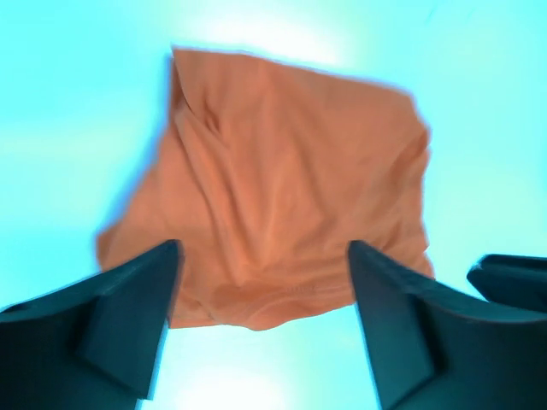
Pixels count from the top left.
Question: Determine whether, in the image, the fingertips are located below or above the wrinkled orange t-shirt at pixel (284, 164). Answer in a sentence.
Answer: In the image, the fingertips are below the wrinkled orange t-shirt at pixel (284, 164).

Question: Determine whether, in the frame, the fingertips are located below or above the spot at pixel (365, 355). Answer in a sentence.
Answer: In the frame, the fingertips are above the spot at pixel (365, 355).

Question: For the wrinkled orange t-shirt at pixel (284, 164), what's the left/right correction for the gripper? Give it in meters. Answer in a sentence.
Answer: Measured left/right from the fingertips, the wrinkled orange t-shirt at pixel (284, 164) sits 0.013 meters to the right.

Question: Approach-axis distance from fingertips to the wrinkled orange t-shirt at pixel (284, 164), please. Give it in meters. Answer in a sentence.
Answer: Counting only the direction the gripper points, the wrinkled orange t-shirt at pixel (284, 164) is ahead of the jaw tips by 0.108 meters.

